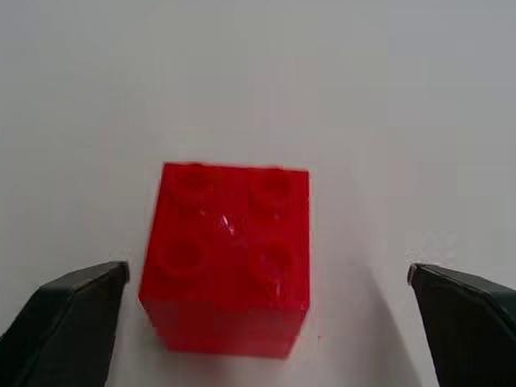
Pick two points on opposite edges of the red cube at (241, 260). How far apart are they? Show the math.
Real size: about 3.2 cm
Edge pixels: (146, 254), (309, 265)
Size in the image = sqrt((309 - 146)^2 + (265 - 254)^2) = 163 px
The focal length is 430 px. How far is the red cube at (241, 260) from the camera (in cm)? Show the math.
Depth = focal length * real size / size in the image = 430 * 3.2 / 163 = 8.4 cm
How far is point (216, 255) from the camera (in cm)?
8.6
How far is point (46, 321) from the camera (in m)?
0.065
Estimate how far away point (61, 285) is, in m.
0.076
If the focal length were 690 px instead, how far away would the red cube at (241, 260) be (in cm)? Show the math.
Depth = focal length * real size / size in the image = 690 * 3.2 / 163 = 13.5 cm
